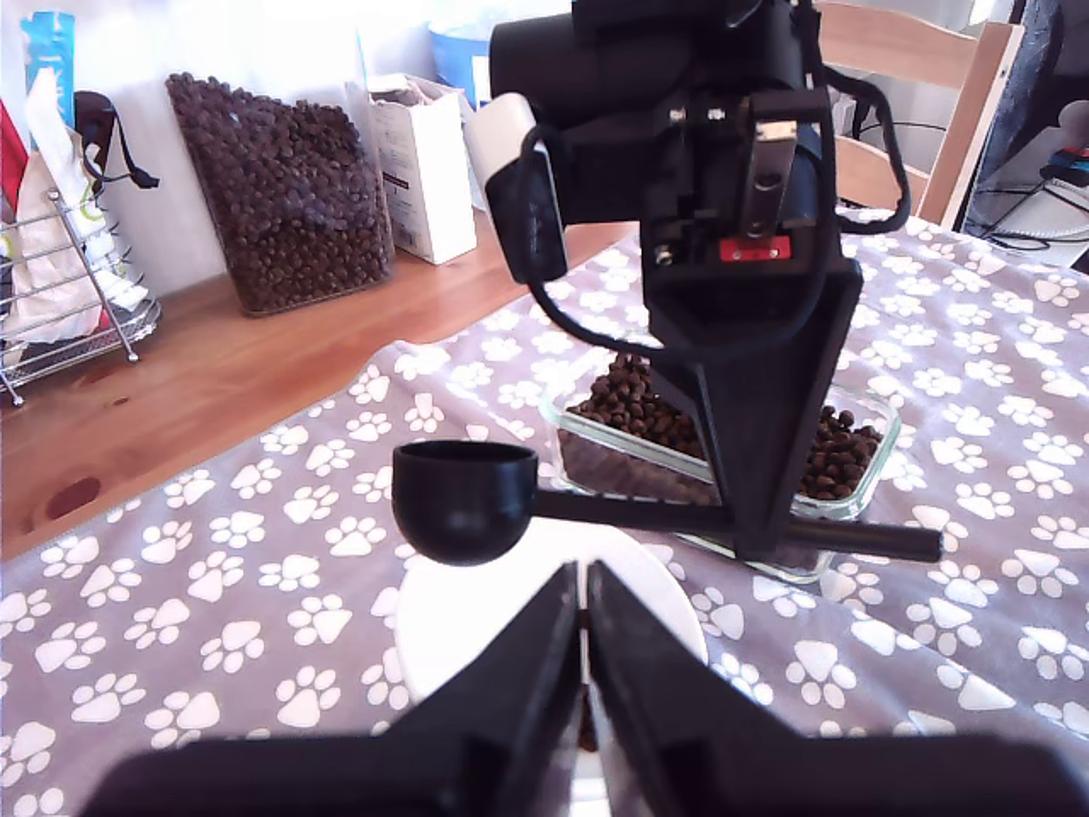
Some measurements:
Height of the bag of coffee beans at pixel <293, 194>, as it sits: 6.8in
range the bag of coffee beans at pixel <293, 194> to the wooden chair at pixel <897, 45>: 24.4in
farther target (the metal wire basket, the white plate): the metal wire basket
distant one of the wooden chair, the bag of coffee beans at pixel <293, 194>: the wooden chair
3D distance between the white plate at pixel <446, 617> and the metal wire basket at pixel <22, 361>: 18.2in
